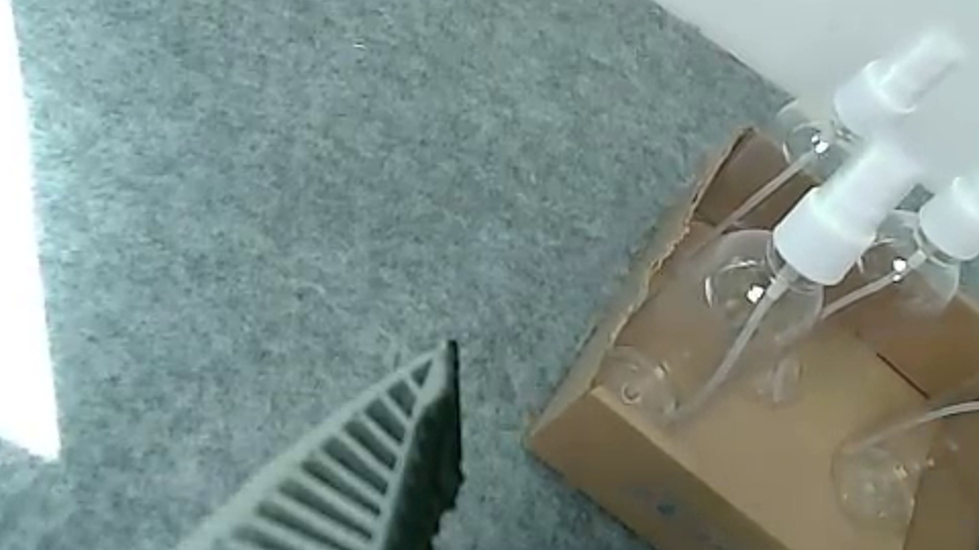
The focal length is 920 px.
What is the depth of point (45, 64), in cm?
32.2
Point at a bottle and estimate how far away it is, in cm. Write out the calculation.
Pixel: (737, 304)
Edge pixels: (725, 236), (809, 331)
Span in pixels = √((809 - 725)² + (331 - 236)²) = 127 px
Physical span ≈ 4.1 cm
Depth = focal length · physical span / span in pixels = 920 · 4.1 / 127 = 29.7 cm
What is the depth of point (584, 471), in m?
0.321
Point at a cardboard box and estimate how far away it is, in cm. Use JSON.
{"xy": [727, 493], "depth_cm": 29.2}
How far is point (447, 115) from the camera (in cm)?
39.3
